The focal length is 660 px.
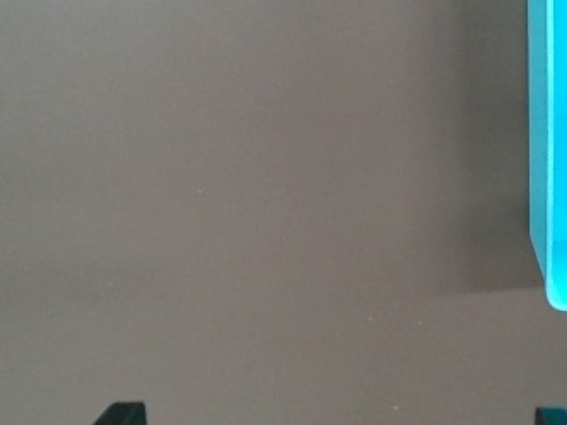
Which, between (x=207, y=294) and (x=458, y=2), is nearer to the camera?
(x=458, y=2)

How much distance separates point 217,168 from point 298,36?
125mm

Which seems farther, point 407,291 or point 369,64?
point 407,291

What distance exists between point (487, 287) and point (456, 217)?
71 millimetres

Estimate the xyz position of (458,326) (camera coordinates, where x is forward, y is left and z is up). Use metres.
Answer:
(0.570, -0.154, -0.101)

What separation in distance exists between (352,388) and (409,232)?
6.27 inches

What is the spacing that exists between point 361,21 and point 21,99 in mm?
276

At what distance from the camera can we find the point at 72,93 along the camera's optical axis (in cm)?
54.7

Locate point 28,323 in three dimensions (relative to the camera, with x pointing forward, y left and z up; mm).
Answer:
(625, 220, -96)

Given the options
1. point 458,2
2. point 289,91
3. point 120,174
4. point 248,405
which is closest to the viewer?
point 458,2

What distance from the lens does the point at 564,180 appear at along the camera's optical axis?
51.1 centimetres

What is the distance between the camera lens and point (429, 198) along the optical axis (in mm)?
534

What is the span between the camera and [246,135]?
538 mm

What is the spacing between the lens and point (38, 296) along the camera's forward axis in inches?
24.19

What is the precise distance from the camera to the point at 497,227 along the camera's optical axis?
1.754 ft

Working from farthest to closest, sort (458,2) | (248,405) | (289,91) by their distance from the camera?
(248,405)
(289,91)
(458,2)

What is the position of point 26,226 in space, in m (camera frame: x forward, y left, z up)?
(0.592, 0.211, -0.010)

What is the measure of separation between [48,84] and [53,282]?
17.2cm

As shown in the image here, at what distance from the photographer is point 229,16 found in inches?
20.01

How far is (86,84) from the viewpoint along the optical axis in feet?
1.781

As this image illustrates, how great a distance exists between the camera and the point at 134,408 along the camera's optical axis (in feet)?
0.501

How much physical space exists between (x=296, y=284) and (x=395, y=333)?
0.321ft

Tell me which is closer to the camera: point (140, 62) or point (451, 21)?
point (451, 21)
